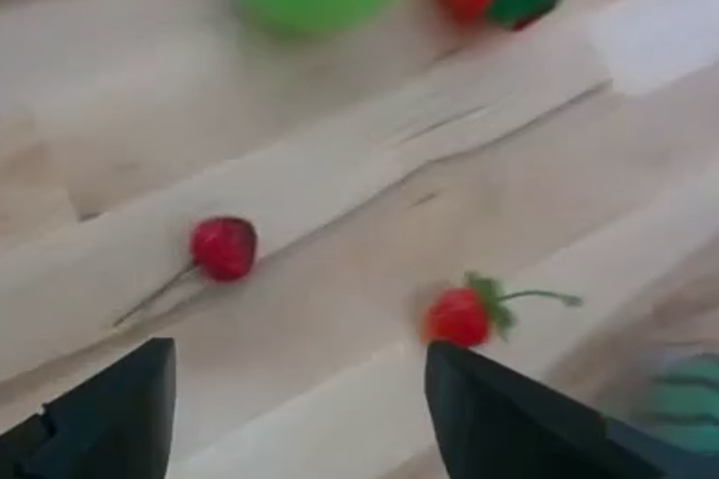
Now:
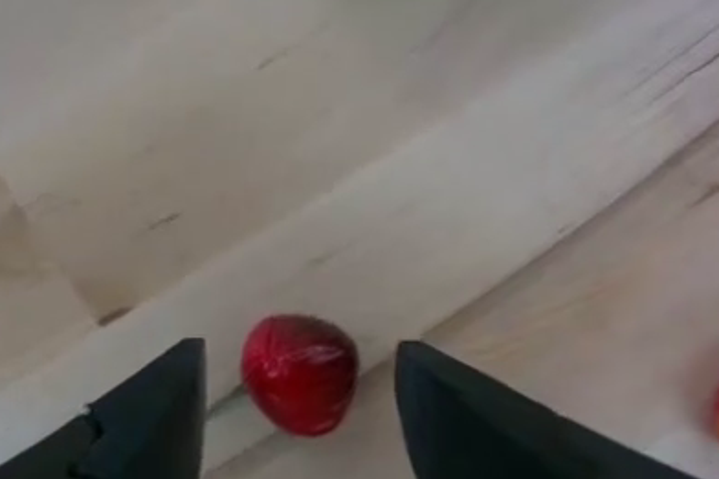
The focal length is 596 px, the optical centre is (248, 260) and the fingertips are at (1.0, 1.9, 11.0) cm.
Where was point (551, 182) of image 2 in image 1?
[339, 182]
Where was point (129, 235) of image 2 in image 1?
[106, 171]
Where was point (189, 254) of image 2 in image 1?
[141, 187]
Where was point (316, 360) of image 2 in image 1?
[237, 238]
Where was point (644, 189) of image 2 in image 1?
[385, 195]
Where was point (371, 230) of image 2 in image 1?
[245, 190]
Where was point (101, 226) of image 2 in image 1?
[91, 163]
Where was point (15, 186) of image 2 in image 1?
[44, 130]
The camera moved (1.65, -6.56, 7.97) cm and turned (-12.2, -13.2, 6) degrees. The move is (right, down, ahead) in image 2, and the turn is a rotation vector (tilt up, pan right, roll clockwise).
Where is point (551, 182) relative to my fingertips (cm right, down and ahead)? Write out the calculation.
Same point in image 1: (339, 182)
Lens distortion: small
Corrected for the turn = (339, 182) rotated by (12.2, 13.2, -6) degrees = (480, 19)
Disparity in y = 19 − 182 = -163 px
Pixels from centre = 19 − 260 = -241 px
Depth = (focal length × move down − pixels from centre × move ahead) ÷ disparity = (596 × (-6.56) − (-241) × 7.97) ÷ (-163) = (-3909.76 − (-1920.77)) ÷ (-163) = -1988.99 ÷ (-163) = 12.2 cm
Right of the camera = (x − centre x) × depth ÷ focal length = (551 − 248) × 12.2 ÷ 596 = 6.2 cm
Down from the camera = (y − centre y) × depth ÷ focal length = (182 − 260) × 12.2 ÷ 596 = -1.6 cm
Offset = (right, down, depth) − fingertips = (6.2, -1.6, 12.2) − (1.0, 1.9, 11.0) = (5.2, -3.5, 1.2) cm
Would the fingertips close on that exact spot? no
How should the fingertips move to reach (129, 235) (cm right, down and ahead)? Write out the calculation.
Same point in image 1: (106, 171)
Lens distortion: small
Corrected for the turn = (106, 171) rotated by (12.2, 13.2, -6) degrees = (227, 48)
Disparity in y = 48 − 235 = -187 px
Pixels from centre = 48 − 260 = -212 px
Depth = (focal length × move down − pixels from centre × move ahead) ÷ disparity = (596 × (-6.56) − (-212) × 7.97) ÷ (-187) = (-3909.76 − (-1689.64)) ÷ (-187) = -2220.12 ÷ (-187) = 11.9 cm
Right of the camera = (x − centre x) × depth ÷ focal length = (129 − 248) × 11.9 ÷ 596 = -2.4 cm
Down from the camera = (y − centre y) × depth ÷ focal length = (235 − 260) × 11.9 ÷ 596 = -0.5 cm
Offset = (right, down, depth) − fingertips = (-2.4, -0.5, 11.9) − (1.0, 1.9, 11.0) = (-3.4, -2.4, 0.9) cm
Would the fingertips close on that exact spot? no
